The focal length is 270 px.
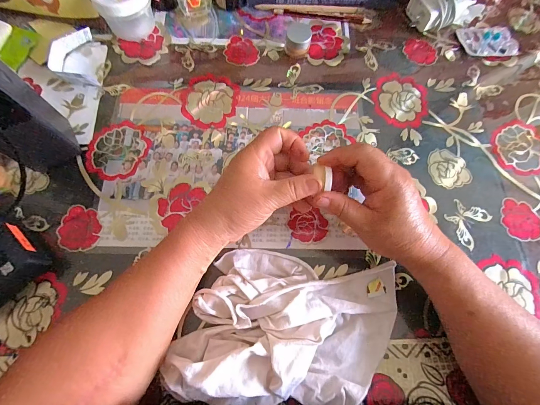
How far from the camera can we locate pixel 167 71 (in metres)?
0.361

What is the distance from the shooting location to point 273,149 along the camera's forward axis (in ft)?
0.807

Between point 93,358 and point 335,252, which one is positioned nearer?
point 93,358

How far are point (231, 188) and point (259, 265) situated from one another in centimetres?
10.2

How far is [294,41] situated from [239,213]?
0.263m

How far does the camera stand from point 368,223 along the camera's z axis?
23.2 centimetres

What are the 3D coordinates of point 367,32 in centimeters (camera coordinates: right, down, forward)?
(13.8, -24.1, 38.9)

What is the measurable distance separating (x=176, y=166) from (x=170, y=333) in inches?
7.00

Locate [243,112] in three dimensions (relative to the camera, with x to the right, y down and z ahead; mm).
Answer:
(-33, -113, 346)

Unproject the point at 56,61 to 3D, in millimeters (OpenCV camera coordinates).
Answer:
(-261, -173, 337)

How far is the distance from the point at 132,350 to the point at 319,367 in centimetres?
16.3

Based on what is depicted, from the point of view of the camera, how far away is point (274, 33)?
0.385 meters

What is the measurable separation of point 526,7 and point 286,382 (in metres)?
0.611

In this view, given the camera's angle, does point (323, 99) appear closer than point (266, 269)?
No

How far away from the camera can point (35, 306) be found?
26.9 centimetres

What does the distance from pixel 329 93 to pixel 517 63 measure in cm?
27.4

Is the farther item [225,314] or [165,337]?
[225,314]

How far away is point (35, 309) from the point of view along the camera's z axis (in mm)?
268

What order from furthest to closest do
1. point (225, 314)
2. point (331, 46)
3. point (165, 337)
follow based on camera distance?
1. point (331, 46)
2. point (225, 314)
3. point (165, 337)

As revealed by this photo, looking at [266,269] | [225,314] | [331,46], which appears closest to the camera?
[225,314]

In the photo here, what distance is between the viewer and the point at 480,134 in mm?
347

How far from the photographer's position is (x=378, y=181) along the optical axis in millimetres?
221

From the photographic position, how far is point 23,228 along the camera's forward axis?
0.285 m
